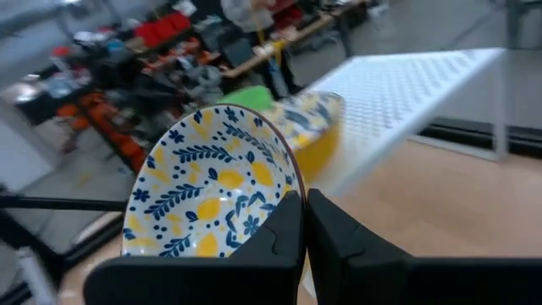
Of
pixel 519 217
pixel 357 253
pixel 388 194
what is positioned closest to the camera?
pixel 357 253

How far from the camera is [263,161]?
0.486 feet

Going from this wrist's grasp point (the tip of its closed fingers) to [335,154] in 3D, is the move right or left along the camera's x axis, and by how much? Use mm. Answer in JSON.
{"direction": "right", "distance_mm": 57}

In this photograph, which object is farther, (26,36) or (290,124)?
(26,36)

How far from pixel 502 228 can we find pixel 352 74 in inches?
12.06

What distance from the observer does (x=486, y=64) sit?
1.045 ft

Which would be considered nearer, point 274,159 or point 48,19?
point 274,159

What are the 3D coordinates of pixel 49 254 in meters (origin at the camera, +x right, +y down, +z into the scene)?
(-0.523, 0.235, 0.636)

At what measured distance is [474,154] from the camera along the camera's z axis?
16.06 inches

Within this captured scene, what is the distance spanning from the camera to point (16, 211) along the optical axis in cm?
59.0

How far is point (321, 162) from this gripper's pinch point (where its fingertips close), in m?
0.168

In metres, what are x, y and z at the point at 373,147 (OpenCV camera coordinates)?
(0.102, -0.006, 0.279)

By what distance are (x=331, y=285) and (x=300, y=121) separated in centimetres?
21.0

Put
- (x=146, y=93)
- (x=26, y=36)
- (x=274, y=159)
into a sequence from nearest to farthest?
(x=274, y=159) < (x=146, y=93) < (x=26, y=36)

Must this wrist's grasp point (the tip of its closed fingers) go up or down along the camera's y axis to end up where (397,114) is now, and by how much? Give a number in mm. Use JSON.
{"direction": "up", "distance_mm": 63}

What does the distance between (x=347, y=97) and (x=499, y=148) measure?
0.721ft

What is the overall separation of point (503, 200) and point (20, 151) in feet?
17.137

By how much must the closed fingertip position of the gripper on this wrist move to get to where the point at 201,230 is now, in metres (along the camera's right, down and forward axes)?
(-0.052, 0.026, 0.049)

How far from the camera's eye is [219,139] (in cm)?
15.6

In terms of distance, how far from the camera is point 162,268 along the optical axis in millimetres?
34

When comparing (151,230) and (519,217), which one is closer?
(151,230)

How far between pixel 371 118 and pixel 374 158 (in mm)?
84

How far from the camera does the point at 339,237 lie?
0.067 metres

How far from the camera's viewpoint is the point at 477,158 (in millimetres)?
403

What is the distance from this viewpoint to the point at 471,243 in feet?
0.999

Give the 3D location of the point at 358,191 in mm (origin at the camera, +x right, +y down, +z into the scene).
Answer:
(143, 63, 458)
